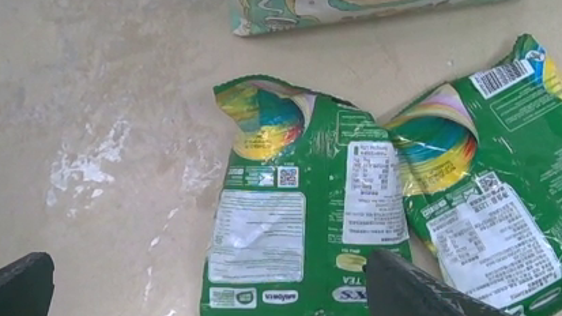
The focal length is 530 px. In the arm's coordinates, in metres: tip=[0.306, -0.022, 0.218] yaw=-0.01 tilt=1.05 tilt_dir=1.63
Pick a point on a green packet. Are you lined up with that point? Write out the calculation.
Green packet: pixel (309, 200)
Where the gripper would land if lowered vertically: (256, 279)
Gap right in the picture ≈ 0.033 m
Gap up in the picture ≈ 0.043 m
Picture right, in the arm's axes = (cos(yaw), sin(yaw)) = (cos(-0.01), sin(-0.01)) = (1.000, -0.010)
Picture up, in the arm's axes = (-sin(yaw), cos(yaw)) = (0.010, 1.000)
Move = gap right · picture right + gap up · picture up = 0.033 · (1.000, -0.010) + 0.043 · (0.010, 1.000) = (0.033, 0.043) m
Target = tip + move = (0.306, -0.022) + (0.033, 0.043) = (0.339, 0.021) m
Distance to move = √(0.033² + 0.043²) = 0.054 m
Lined up (within 0.02 m)? 0.054 ≥ 0.02, so no
